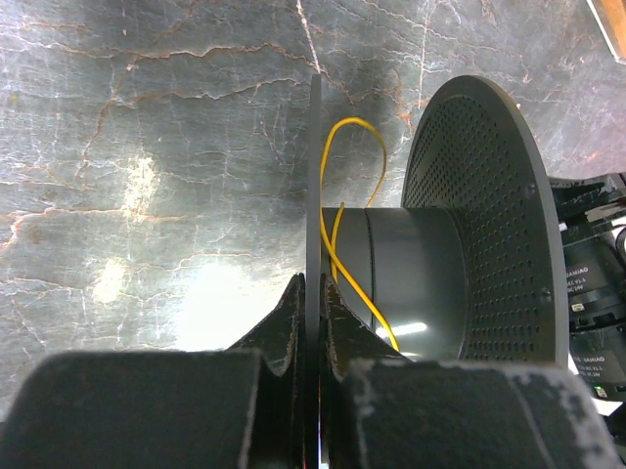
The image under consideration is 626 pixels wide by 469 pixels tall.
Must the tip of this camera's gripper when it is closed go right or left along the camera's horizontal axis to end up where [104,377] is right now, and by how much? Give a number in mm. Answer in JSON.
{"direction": "left", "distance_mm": 16}

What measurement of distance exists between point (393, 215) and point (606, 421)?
0.231 metres

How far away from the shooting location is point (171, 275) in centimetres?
25.6

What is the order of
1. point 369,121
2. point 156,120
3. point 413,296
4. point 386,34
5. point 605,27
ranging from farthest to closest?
1. point 605,27
2. point 369,121
3. point 386,34
4. point 156,120
5. point 413,296

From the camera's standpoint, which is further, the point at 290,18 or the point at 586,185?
the point at 586,185

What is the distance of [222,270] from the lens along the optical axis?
277mm

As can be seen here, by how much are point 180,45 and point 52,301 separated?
6.44 inches

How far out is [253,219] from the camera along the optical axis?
0.263 metres

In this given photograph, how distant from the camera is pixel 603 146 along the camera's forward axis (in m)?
0.486

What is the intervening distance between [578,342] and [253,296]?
0.237 meters

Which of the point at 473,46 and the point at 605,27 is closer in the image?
the point at 473,46

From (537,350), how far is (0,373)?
29.3 cm

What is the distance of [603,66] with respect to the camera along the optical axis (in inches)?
14.56

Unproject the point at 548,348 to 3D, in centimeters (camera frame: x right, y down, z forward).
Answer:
(5.9, 2.9, 9.9)

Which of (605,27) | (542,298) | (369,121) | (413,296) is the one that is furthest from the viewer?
(605,27)

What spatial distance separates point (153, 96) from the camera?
0.601 ft

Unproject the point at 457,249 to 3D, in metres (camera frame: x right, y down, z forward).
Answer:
(0.059, 0.006, 0.162)

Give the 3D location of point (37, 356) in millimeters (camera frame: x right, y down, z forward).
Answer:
(-179, 77, 240)

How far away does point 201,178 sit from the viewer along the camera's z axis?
22.3 centimetres

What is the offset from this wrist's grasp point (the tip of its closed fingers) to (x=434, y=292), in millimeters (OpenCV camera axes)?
(50, 4, 9)

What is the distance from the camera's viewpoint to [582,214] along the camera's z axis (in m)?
0.247

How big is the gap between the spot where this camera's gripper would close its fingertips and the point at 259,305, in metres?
0.185

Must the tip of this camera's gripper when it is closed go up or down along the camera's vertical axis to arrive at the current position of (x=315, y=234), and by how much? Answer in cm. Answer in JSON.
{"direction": "up", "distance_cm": 2.0}

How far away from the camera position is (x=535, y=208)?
106 mm

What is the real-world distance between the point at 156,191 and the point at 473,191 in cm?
16.5

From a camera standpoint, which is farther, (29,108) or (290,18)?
(290,18)

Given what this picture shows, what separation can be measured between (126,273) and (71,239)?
40 mm
